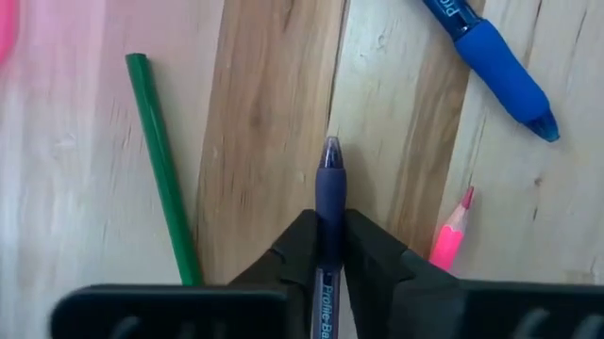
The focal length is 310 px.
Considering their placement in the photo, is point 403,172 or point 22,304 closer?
point 403,172

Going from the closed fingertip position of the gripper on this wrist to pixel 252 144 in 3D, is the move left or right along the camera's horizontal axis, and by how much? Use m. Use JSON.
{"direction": "left", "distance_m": 0.029}

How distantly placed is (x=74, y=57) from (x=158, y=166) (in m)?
0.06

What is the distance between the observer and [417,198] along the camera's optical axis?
0.351 feet

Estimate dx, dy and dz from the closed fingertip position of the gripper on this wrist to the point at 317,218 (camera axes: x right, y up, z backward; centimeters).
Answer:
(-0.6, 0.4, 1.3)

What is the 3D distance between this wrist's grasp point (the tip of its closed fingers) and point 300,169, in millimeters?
23

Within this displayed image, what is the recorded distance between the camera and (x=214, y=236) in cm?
11.6

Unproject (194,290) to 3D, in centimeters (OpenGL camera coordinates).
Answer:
(-1.3, -1.4, -3.5)

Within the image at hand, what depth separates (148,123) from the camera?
10.6cm

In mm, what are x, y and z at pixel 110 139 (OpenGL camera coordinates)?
(-75, 13, -117)

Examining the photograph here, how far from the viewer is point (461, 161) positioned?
105 mm

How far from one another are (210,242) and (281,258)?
56 mm

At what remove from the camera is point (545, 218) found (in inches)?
4.07

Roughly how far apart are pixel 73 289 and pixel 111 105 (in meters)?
0.08

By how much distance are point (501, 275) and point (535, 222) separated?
22 millimetres

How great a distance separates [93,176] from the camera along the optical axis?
119mm

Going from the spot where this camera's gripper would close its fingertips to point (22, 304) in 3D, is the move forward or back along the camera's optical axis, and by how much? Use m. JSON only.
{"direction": "forward", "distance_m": 0.018}

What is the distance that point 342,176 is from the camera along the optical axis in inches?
3.72

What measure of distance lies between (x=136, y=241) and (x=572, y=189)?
159 millimetres

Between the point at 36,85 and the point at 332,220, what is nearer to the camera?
the point at 332,220

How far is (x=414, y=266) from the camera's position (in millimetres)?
66

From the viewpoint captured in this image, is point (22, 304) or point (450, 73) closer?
point (450, 73)

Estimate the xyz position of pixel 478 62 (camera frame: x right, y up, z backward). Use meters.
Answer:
(0.053, 0.034, -0.093)

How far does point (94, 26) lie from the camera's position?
114 mm

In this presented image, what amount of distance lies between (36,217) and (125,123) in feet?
0.18
